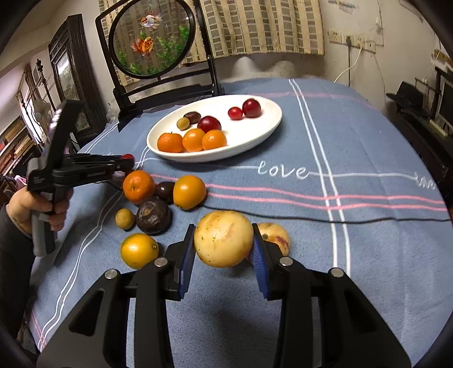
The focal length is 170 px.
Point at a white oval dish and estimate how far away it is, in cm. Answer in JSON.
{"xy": [219, 105], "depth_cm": 38.3}
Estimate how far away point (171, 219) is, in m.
0.197
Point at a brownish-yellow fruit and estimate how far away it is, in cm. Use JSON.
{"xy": [139, 249], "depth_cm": 13.9}
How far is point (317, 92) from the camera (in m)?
0.366
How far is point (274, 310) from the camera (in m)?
0.108
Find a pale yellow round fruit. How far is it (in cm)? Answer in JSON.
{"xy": [224, 234], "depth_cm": 9.2}
